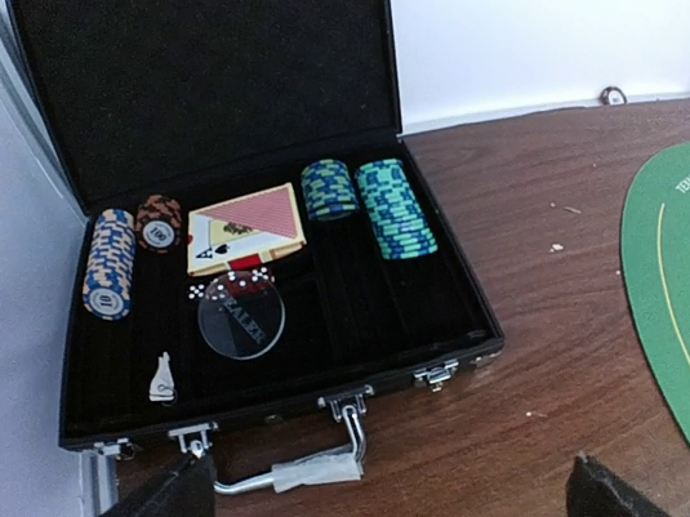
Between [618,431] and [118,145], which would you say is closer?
[618,431]

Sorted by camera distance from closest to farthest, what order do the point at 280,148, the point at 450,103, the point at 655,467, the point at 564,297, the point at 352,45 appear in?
the point at 655,467 → the point at 564,297 → the point at 352,45 → the point at 280,148 → the point at 450,103

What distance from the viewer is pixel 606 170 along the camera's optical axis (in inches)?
14.41

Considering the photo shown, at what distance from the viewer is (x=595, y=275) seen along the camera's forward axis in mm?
299

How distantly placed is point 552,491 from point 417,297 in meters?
0.155

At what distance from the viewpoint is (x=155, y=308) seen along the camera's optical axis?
316 millimetres

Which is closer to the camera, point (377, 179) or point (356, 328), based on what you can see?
point (356, 328)

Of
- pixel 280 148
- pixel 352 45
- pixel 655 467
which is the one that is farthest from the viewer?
pixel 280 148

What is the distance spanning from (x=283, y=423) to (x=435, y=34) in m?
0.362

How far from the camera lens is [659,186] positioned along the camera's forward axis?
34.5 centimetres

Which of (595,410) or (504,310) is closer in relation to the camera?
(595,410)

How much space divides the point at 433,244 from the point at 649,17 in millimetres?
421

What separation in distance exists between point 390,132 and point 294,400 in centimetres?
23.8

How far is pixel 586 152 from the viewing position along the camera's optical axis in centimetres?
38.5

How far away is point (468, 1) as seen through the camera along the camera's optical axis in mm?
349

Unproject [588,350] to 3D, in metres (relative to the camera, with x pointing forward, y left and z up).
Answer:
(0.263, -0.168, -0.064)

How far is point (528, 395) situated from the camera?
252mm

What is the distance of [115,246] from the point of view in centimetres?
31.5

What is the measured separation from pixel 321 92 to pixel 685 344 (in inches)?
13.77

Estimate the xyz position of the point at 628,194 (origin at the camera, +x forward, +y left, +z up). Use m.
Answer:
(0.344, -0.265, 0.062)

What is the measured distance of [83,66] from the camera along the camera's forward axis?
283mm

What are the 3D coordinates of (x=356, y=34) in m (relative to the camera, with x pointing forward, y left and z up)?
(0.313, -0.007, 0.178)

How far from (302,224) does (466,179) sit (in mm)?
153
